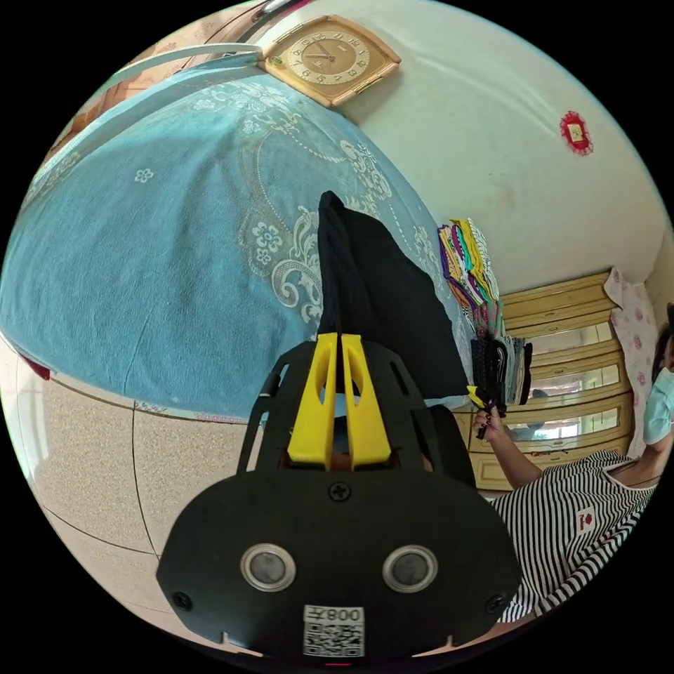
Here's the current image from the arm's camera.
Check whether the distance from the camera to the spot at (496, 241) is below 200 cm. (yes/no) Yes.
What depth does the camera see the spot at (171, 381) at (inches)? Around 5.9 in.
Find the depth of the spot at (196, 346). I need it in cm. Around 16.9 cm.
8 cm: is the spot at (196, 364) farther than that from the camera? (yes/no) Yes.
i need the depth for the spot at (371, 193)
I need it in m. Around 0.525 m.
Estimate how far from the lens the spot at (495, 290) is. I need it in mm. Around 950 mm.
